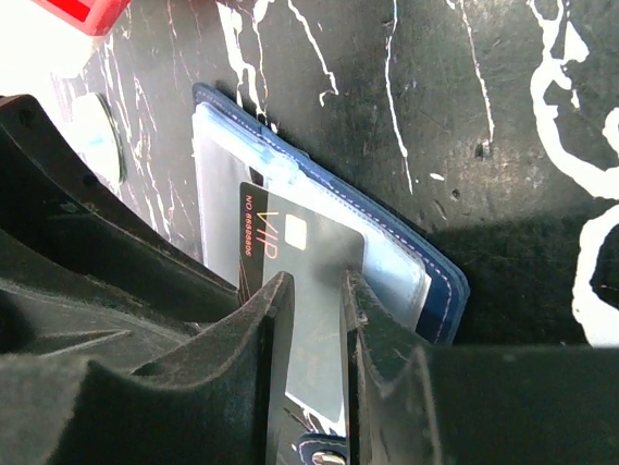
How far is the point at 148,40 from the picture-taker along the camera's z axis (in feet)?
0.877

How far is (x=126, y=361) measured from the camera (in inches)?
6.75

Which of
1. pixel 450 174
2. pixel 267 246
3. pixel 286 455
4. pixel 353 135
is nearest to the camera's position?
pixel 450 174

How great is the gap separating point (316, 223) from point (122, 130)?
0.276 metres

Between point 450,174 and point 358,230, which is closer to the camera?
point 450,174

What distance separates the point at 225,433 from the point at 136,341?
0.108 meters

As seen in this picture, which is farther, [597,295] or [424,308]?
[424,308]

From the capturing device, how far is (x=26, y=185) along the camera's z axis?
0.181m

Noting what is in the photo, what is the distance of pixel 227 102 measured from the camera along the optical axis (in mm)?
196

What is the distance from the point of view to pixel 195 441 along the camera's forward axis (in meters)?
0.057

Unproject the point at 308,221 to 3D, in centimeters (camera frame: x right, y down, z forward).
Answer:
(0.0, -0.4, 15.9)

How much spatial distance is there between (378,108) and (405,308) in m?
0.056

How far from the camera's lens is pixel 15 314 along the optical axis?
169mm

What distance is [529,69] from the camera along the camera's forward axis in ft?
0.288

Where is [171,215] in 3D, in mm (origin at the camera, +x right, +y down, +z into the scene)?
(-93, -12, 327)

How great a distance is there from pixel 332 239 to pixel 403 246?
3.0 centimetres

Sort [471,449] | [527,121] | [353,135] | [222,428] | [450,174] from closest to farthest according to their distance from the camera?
1. [471,449]
2. [222,428]
3. [527,121]
4. [450,174]
5. [353,135]

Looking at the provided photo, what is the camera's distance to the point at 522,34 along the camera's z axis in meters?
0.087

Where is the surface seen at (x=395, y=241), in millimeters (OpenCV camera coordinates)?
(24, 2, 131)

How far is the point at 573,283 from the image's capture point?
0.303 feet

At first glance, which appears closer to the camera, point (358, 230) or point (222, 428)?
point (222, 428)

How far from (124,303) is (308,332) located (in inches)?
2.57

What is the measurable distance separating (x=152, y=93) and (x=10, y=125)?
4.71 inches
